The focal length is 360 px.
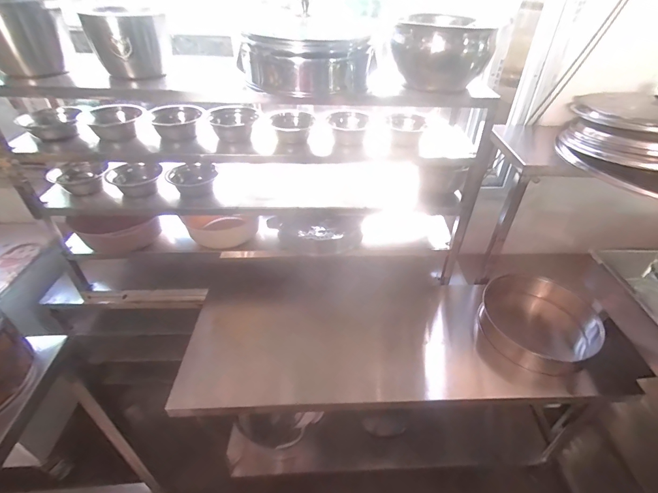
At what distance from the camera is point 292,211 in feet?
3.779

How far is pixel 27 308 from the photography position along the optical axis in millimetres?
1331

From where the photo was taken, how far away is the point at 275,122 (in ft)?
3.253

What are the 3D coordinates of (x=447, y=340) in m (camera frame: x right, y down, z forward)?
(0.566, 0.445, 1.694)

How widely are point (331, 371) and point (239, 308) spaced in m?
0.450

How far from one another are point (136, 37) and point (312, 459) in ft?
4.645

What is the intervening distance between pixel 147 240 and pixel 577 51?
145.4 cm

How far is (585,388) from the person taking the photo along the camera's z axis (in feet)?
3.167

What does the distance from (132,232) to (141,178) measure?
0.166m

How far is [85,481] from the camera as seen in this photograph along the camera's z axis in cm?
148.3

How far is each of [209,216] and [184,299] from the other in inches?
13.01

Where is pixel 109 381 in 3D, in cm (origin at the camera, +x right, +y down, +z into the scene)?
(-93.5, 57.6, 163.6)

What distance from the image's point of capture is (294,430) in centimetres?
122.1

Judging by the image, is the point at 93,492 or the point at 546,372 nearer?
the point at 546,372

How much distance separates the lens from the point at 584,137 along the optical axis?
1.039 m

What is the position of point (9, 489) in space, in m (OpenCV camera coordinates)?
(-1.132, 0.864, 1.392)

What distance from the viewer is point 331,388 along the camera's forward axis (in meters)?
1.440

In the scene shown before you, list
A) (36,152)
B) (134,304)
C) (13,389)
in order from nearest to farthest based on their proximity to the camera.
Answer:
(13,389) < (36,152) < (134,304)

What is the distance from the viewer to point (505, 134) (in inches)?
50.10

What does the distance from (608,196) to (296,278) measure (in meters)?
1.366

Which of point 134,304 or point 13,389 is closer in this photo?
point 13,389

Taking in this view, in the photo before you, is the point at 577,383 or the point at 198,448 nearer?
the point at 577,383

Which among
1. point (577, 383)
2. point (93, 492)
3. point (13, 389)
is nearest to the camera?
point (13, 389)
